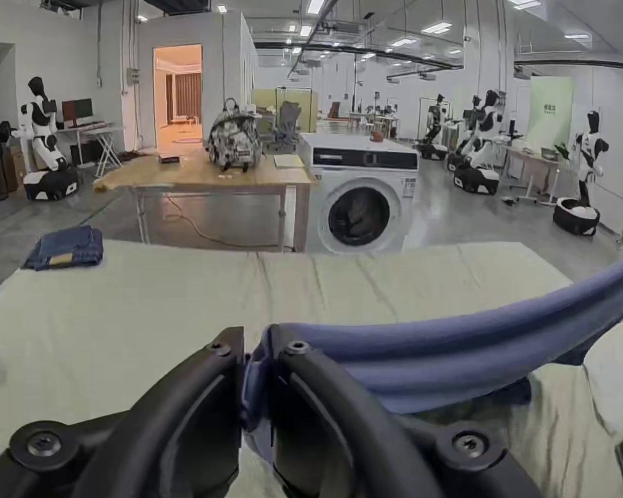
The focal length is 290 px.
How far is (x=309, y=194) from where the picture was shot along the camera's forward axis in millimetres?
1420

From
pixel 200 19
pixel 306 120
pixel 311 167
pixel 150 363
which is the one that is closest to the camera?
pixel 150 363

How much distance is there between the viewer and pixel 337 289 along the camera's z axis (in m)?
0.799

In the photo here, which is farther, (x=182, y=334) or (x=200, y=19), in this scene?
(x=200, y=19)

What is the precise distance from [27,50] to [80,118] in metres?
1.650

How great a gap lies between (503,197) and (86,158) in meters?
7.099

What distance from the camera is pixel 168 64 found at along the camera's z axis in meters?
4.981

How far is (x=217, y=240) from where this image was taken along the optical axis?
85.17 inches

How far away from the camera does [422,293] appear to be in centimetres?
80.1

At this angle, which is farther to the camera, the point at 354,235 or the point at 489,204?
the point at 489,204

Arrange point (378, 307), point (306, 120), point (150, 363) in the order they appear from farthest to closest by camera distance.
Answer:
point (306, 120) → point (378, 307) → point (150, 363)

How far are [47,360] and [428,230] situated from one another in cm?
303.8

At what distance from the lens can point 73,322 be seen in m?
0.495

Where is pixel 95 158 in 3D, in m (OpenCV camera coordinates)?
(-3.941, -1.573, 4.020)

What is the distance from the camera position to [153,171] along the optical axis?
3.844ft

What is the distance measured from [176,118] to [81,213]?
4.312 meters

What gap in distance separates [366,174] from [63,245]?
1.346 metres

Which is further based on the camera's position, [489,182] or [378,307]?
[489,182]

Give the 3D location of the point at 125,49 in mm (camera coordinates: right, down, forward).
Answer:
(-3595, -3973, 3882)

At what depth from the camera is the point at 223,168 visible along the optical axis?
1263mm

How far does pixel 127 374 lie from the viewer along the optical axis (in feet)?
1.443

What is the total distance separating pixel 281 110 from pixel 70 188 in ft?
14.269

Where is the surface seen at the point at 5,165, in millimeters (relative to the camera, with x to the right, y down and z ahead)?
(-4261, -1005, 2279)
